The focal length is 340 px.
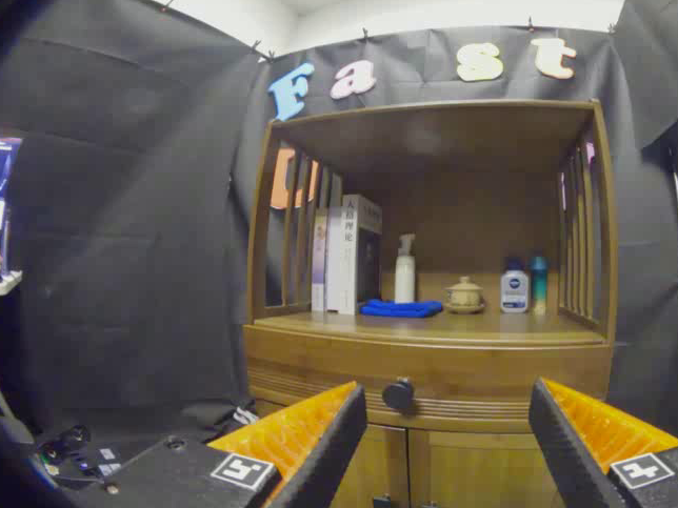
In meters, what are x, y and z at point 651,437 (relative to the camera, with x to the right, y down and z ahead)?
(0.089, 0.070, 0.055)

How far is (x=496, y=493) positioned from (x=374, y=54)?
1.75 meters

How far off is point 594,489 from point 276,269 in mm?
1314

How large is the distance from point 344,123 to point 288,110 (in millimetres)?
1067

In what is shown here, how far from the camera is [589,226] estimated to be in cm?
41.9

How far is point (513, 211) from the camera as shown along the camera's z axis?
70.5 cm

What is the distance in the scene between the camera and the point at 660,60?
0.48 meters

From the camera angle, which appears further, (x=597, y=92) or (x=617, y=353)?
(x=597, y=92)

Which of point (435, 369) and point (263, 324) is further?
point (263, 324)

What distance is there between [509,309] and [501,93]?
92.1cm

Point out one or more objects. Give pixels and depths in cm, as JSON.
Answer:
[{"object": "wooden cabinet", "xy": [431, 459], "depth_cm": 39.7}]

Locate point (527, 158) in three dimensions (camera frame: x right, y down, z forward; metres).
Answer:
(0.374, -0.233, 0.592)

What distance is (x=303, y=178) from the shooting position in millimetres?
715

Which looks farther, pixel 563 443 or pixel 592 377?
pixel 592 377

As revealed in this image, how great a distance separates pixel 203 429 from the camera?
1.25m

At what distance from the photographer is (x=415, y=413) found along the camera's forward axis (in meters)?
0.41

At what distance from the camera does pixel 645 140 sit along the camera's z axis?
0.69 m

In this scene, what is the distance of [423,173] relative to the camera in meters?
0.79
